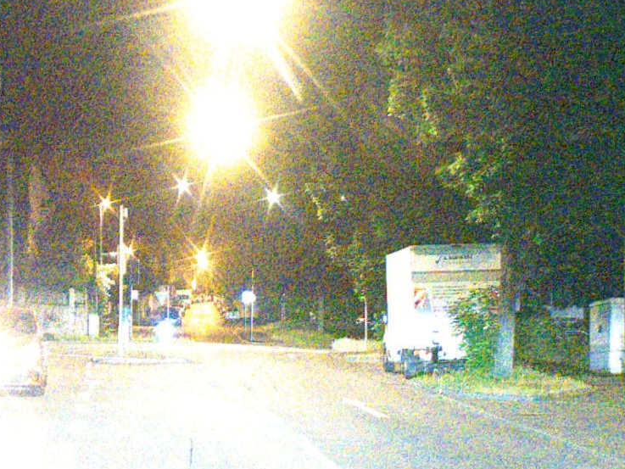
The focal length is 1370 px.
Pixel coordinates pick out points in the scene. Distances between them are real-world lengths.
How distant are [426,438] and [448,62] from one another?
13.2 m

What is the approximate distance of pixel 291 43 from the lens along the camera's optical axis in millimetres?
44542

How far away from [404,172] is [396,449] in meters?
27.7

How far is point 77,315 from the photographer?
72.7 meters

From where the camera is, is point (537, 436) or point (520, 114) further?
point (520, 114)

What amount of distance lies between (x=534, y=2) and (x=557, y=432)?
382 inches

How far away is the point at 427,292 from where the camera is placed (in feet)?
104

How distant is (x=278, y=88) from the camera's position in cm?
4567

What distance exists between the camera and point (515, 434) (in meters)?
18.2

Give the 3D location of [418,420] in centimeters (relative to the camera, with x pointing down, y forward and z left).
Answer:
(264, 2041, -158)

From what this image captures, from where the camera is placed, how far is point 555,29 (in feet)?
84.9

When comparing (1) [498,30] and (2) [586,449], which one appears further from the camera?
(1) [498,30]

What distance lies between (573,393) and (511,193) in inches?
172

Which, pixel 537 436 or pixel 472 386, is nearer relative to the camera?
pixel 537 436

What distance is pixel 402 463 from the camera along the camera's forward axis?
14.5m

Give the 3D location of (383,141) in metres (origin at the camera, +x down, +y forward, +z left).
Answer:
(-2.79, 43.58, -2.22)

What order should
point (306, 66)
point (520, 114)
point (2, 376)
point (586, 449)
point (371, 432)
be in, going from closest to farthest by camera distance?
point (586, 449)
point (371, 432)
point (2, 376)
point (520, 114)
point (306, 66)

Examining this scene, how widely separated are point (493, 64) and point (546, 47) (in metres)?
0.98

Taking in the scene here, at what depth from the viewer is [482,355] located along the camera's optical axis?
96.2 feet

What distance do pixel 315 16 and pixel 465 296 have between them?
14762 mm

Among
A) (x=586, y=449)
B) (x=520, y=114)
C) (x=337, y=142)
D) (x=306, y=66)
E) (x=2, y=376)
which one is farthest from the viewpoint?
(x=337, y=142)

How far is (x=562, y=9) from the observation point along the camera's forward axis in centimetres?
2557

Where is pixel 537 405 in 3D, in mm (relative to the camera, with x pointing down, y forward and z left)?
(2797, 23565, -3835)
